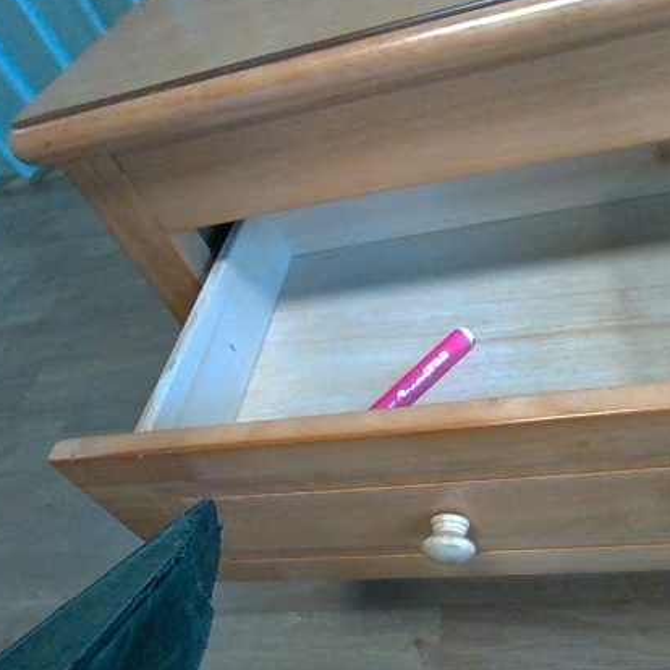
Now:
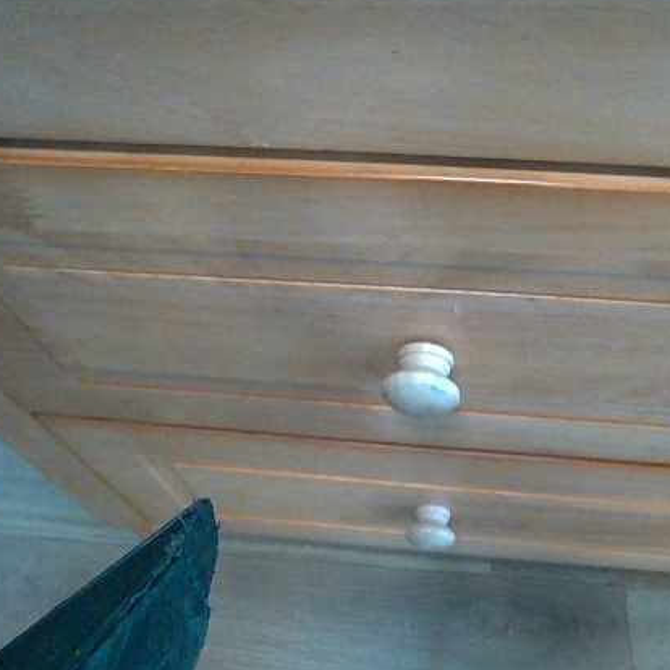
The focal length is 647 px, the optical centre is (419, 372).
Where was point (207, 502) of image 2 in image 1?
on the gripper
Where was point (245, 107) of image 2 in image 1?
[368, 176]
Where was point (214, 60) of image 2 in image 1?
[356, 161]
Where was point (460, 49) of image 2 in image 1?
[441, 137]
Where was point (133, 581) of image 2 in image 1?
on the gripper
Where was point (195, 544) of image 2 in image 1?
on the gripper
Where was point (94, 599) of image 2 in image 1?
on the gripper
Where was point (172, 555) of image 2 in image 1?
on the gripper
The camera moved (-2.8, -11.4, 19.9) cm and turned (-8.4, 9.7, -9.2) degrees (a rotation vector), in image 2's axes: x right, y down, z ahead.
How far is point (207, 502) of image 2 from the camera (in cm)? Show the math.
In image 1: it moves with the camera, so can't triangulate
Depth by eye: about 9.8 cm
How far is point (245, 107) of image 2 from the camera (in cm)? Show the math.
In image 1: (368, 176)
Lens distortion: small
Corrected for the turn = (368, 176) rotated by (8.4, -9.7, 9.2) degrees = (292, 45)
Parallax in y = 45 - 107 = -62 px
Pixels from centre = 45 - 372 = -327 px
Depth = (focal length * move down - pixels from centre * move ahead) / parallax = (647 * (-11.4) - (-327) * 19.9) / (-62) = (-7375.8 - (-6507.3)) / (-62) = -868.5 / (-62) = 14.0 cm
